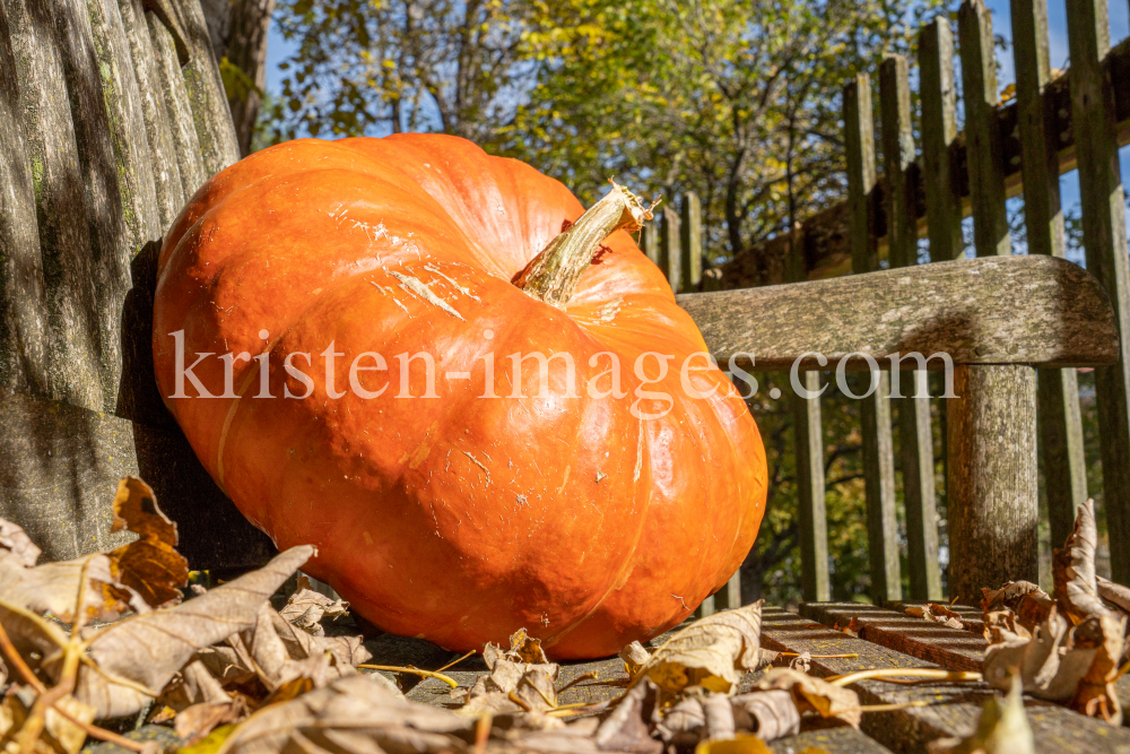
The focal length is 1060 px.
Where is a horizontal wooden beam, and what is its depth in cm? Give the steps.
Position in the image: (916, 317)
Edge pixels: (700, 323), (1110, 310)
Size in pixels = √((1110 − 700)² + (323 − 310)²) = 410 px
Real size ≈ 31.9 cm
Depth = focal length × real size / size in pixels = 1060 × 31.9 / 410 = 82.5 cm
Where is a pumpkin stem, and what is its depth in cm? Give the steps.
Position in the image: (580, 247)
Edge pixels: (529, 294), (635, 196)
Size in pixels = √((635 − 529)² + (294 − 196)²) = 144 px
Real size ≈ 10.0 cm
Depth = focal length × real size / size in pixels = 1060 × 10.0 / 144 = 73.6 cm
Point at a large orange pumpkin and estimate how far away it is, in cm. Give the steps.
Position in the image: (452, 456)
Edge pixels: (181, 216), (723, 582)
Size in pixels = √((723 − 181)² + (582 − 216)²) = 654 px
Real size ≈ 39.4 cm
Depth = focal length × real size / size in pixels = 1060 × 39.4 / 654 = 63.9 cm
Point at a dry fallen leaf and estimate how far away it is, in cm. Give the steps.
Position in the image: (172, 638)
Edge pixels: (77, 696), (312, 552)
Size in pixels = √((312 − 77)² + (696 − 552)²) = 276 px
Real size ≈ 11.8 cm
Depth = focal length × real size / size in pixels = 1060 × 11.8 / 276 = 45.3 cm
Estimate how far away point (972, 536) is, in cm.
82.5
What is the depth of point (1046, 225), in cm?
93.7
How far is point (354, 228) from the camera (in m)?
0.66
